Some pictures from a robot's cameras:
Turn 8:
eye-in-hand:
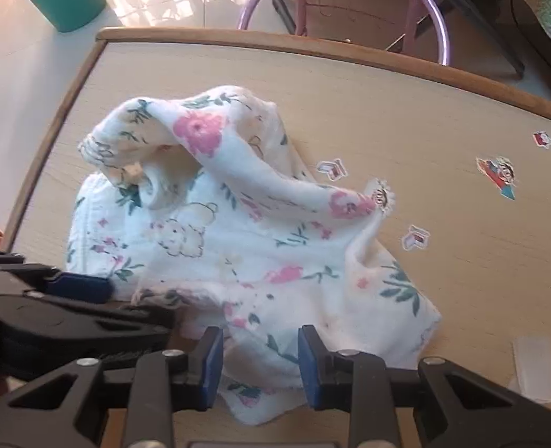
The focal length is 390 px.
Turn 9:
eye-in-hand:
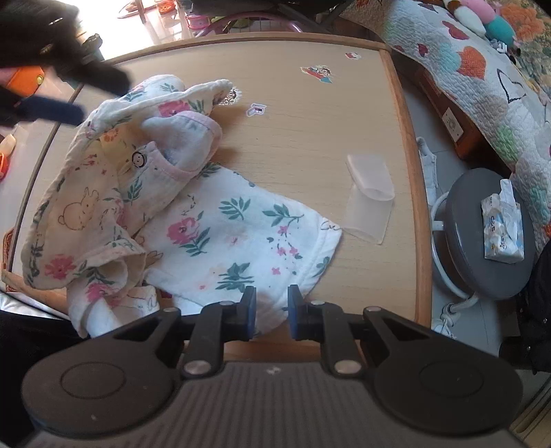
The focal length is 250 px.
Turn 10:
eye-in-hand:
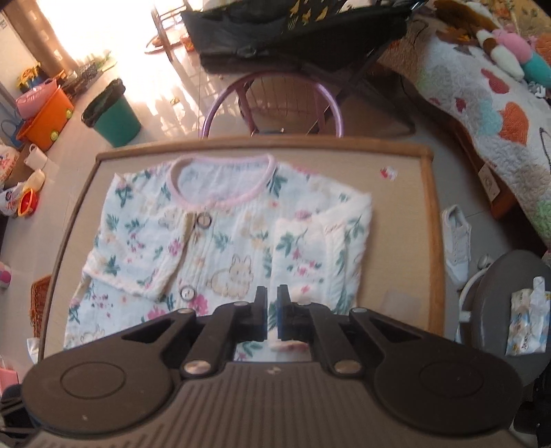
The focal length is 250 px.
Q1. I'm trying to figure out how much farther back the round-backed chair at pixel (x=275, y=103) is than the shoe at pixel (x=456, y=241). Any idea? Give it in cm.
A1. 14.8 centimetres

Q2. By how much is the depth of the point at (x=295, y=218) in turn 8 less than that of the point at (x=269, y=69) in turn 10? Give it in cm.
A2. 26.5 centimetres

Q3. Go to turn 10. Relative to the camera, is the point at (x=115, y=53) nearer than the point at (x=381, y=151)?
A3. No

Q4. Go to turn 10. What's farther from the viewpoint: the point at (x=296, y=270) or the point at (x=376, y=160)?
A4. The point at (x=376, y=160)

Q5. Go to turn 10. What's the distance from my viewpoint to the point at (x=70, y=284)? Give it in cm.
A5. 26.9 centimetres

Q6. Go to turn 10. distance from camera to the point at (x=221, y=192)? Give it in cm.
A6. 27.6 centimetres

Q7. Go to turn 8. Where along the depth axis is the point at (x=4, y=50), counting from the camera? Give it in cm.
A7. 104.1 centimetres

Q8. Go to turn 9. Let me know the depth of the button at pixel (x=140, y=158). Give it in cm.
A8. 17.6 centimetres

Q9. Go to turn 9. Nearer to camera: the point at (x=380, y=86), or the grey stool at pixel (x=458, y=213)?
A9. The point at (x=380, y=86)

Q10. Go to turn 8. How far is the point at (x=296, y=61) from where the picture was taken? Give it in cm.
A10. 31.9 centimetres

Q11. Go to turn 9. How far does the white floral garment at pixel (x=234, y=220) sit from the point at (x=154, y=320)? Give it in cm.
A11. 12.2 centimetres

